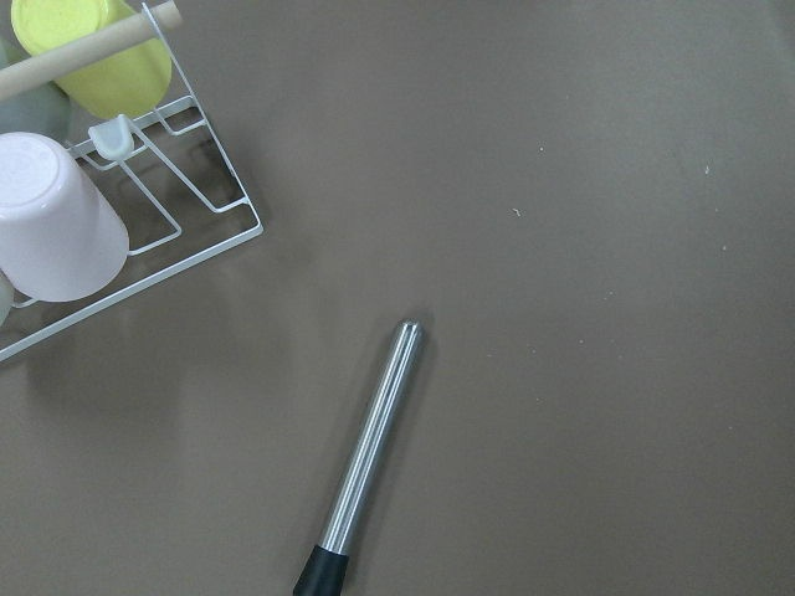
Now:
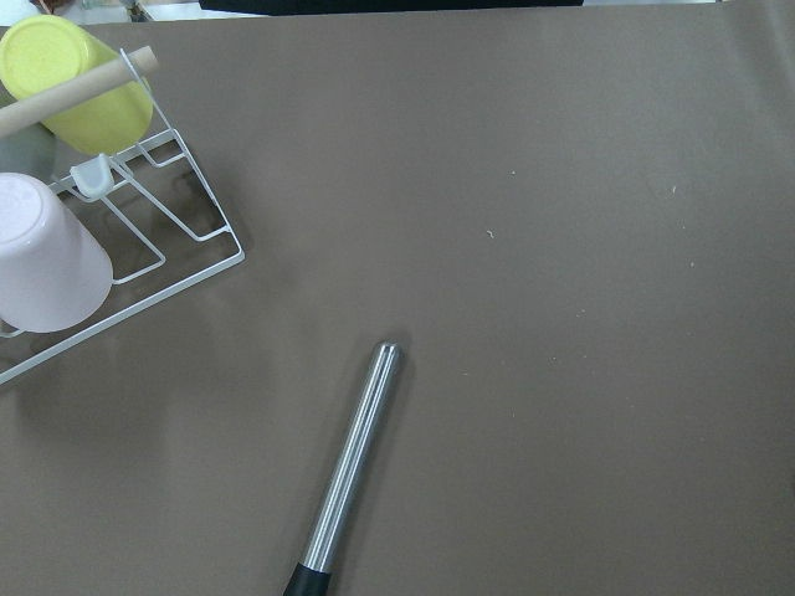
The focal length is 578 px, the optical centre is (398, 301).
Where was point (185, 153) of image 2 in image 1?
[204, 121]
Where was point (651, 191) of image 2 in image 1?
[684, 171]
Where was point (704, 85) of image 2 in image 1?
[741, 62]
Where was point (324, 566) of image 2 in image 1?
[343, 548]
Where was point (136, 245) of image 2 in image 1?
[152, 215]
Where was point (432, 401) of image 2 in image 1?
[455, 383]
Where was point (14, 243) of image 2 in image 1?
[29, 207]
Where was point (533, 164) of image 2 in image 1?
[562, 140]
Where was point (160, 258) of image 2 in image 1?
[177, 229]
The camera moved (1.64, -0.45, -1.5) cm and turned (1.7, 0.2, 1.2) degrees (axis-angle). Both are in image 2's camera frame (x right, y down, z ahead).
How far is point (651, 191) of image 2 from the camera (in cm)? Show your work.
Match in image 1: (684, 171)
Lens distortion: small
Corrected for the turn = (684, 171) rotated by (-1.7, -0.2, -1.2) degrees = (677, 183)
Disparity in x = 677 - 651 = 26 px
Pixels from centre = 677 - 398 = 279 px
Depth = (focal length * move right - pixels from centre * move ahead) / disparity = (578 * 1.64 - 279 * (-1.5)) / 26 = (947.92 - (-418.5)) / 26 = 1366.42 / 26 = 52.6 cm
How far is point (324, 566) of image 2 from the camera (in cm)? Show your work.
Match in image 1: (343, 548)
Lens distortion: small
Corrected for the turn = (343, 548) rotated by (-1.7, -0.2, -1.2) degrees = (346, 570)
Disparity in x = 346 - 324 = 22 px
Pixels from centre = 346 - 398 = -52 px
Depth = (focal length * move right - pixels from centre * move ahead) / disparity = (578 * 1.64 - (-52) * (-1.5)) / 22 = (947.92 - 78) / 22 = 869.92 / 22 = 39.5 cm
